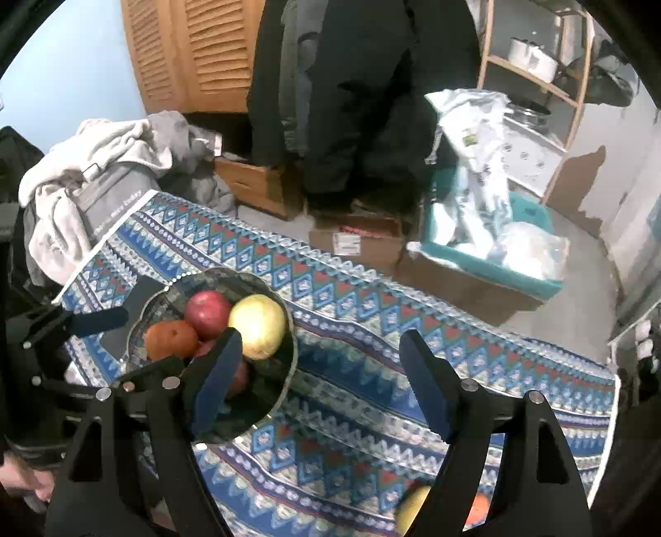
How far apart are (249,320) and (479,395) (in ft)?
0.791

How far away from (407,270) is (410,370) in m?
0.464

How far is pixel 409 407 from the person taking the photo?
10.33 inches

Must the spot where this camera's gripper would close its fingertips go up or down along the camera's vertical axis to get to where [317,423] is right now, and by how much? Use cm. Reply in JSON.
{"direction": "down", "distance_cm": 13.2}

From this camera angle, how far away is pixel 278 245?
0.400 meters

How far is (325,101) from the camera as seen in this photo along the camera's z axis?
39.9cm

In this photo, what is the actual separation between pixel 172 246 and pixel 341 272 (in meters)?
0.317

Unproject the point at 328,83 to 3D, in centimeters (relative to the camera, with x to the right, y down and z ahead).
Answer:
(1.5, -32.9, 37.1)

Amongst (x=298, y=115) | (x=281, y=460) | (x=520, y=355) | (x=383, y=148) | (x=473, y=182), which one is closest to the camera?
(x=281, y=460)

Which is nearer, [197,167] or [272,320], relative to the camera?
[272,320]

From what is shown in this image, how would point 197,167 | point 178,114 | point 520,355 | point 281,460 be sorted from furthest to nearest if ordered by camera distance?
point 197,167
point 178,114
point 520,355
point 281,460

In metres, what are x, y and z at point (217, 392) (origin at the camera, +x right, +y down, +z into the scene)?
(-0.036, 0.044, 0.077)

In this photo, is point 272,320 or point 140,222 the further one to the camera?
point 140,222

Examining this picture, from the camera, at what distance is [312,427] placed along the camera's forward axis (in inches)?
9.28

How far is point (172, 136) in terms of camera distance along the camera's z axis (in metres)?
0.625

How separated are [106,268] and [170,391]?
1.676 feet

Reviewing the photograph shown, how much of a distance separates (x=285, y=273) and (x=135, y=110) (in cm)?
113.5

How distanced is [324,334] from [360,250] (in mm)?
436

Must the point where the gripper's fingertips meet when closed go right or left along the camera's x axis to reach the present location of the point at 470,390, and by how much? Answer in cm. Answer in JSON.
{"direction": "right", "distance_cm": 5.0}

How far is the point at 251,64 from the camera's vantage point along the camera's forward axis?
0.493 metres

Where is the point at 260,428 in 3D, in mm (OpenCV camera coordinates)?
(-69, 188, 248)

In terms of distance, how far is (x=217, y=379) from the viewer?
3.16 inches

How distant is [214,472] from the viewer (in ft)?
0.688

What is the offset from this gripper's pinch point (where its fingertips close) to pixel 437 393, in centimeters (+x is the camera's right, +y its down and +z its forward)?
(3.8, 0.6, -5.8)

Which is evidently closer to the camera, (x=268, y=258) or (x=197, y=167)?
(x=268, y=258)

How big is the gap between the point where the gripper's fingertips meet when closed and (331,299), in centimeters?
22.3

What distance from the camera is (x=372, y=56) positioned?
32.8 centimetres
